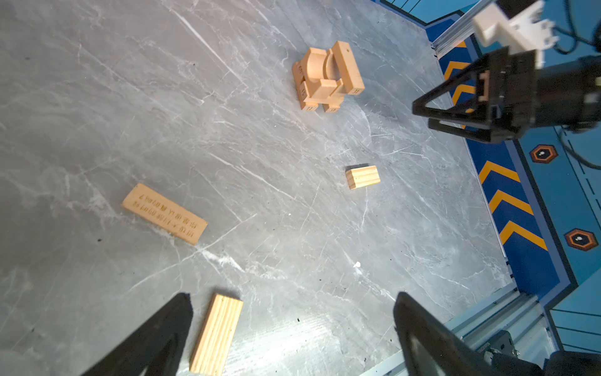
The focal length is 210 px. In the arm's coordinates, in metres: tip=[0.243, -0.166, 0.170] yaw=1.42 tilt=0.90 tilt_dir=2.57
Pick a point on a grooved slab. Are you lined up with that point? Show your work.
Grooved slab: at (209, 354)
Where the gripper would land, going straight down: (223, 281)
Error right in the picture ≈ -0.009 m
Error up in the picture ≈ -0.058 m
Picture right, in the arm's axes = (cos(yaw), sin(yaw)) = (cos(1.42), sin(1.42)) = (0.150, 0.989)
Picture up, in the arm's axes = (-sin(yaw), cos(yaw)) = (-0.989, 0.150)
Move = error right * picture right + error up * picture up = -0.009 * (0.150, 0.989) + (-0.058) * (-0.989, 0.150) = (0.056, -0.018) m
Goal = tip + move = (0.243, -0.166) + (0.056, -0.018) = (0.299, -0.184) m
Distance to move = sqrt(0.056^2 + (-0.018)^2) = 0.059 m
Lined up (within 0.02 m)? 0.059 >= 0.02, so no
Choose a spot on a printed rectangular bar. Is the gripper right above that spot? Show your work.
Printed rectangular bar: at (145, 202)
Where the gripper would land, going straight down: (223, 281)
Error right in the picture ≈ -0.082 m
Error up in the picture ≈ 0.069 m
Picture right, in the arm's axes = (cos(yaw), sin(yaw)) = (cos(1.42), sin(1.42)) = (0.150, 0.989)
Picture up, in the arm's axes = (-sin(yaw), cos(yaw)) = (-0.989, 0.150)
Move = error right * picture right + error up * picture up = -0.082 * (0.150, 0.989) + 0.069 * (-0.989, 0.150) = (-0.081, -0.071) m
Goal = tip + move = (0.243, -0.166) + (-0.081, -0.071) = (0.162, -0.237) m
Distance to move = sqrt((-0.081)^2 + (-0.071)^2) = 0.108 m
Lined up (within 0.02 m)? 0.108 >= 0.02, so no
